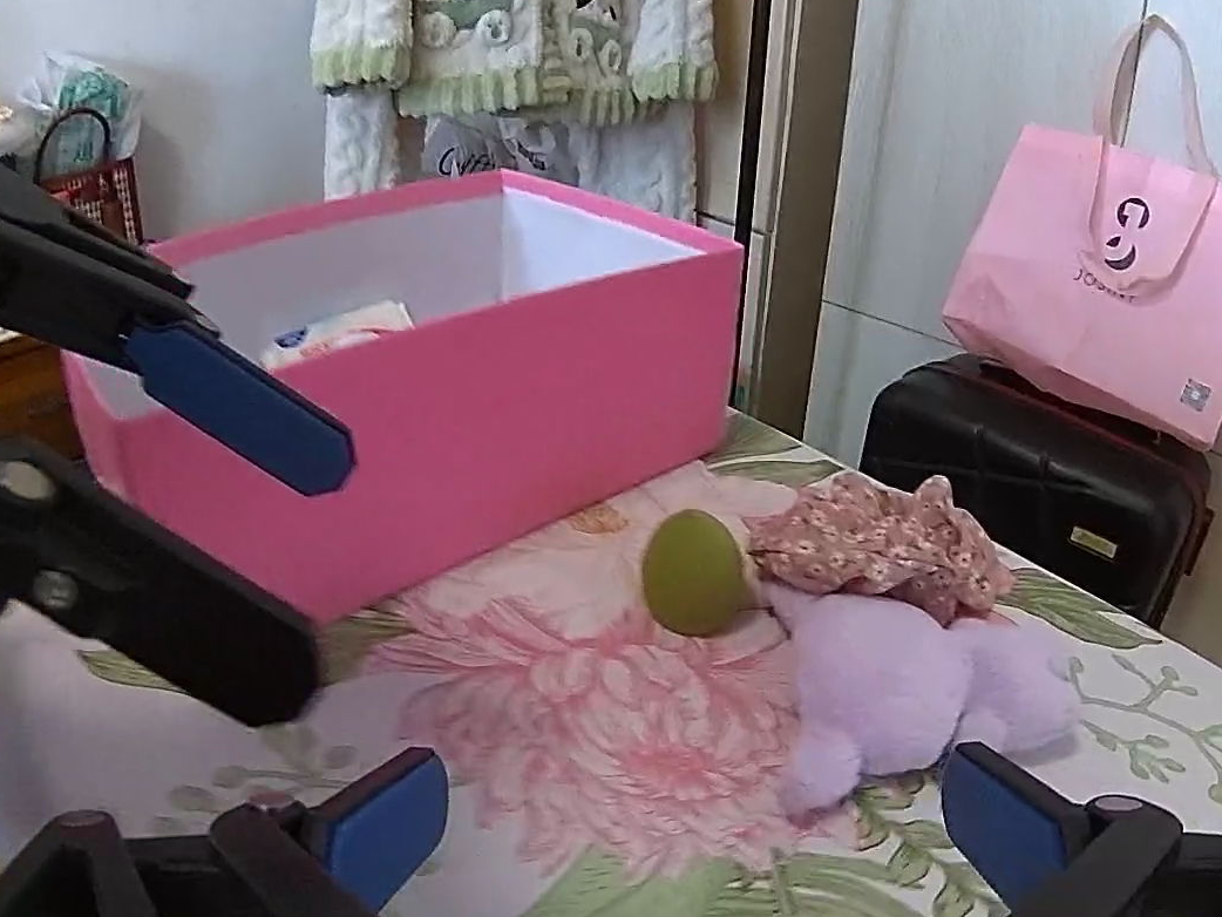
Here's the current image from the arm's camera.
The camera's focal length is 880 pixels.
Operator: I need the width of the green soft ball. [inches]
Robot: 1.7
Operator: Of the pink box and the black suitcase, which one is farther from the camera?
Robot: black suitcase
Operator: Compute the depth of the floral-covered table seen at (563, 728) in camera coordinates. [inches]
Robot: 11.4
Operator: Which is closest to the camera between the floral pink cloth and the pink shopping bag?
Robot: floral pink cloth
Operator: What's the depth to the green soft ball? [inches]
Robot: 12.7
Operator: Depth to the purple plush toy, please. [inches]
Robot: 10.8
